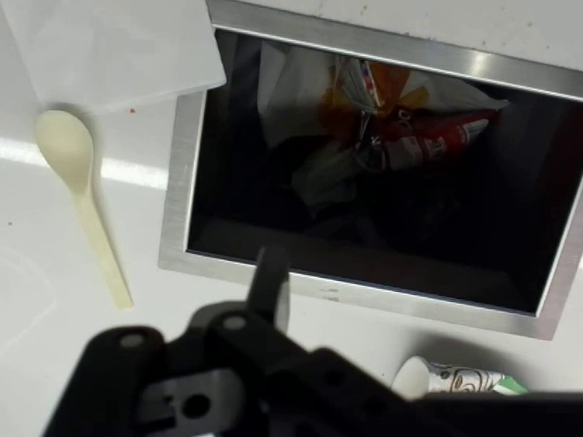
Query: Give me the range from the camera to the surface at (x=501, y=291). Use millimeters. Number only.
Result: 411
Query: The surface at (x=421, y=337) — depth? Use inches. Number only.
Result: 16.1
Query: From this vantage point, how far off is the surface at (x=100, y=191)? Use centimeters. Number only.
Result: 39.8
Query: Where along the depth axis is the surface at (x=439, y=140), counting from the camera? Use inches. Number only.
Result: 25.0
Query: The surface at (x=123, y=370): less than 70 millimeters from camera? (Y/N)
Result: N
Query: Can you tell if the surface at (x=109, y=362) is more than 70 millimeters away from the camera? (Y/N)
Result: Y
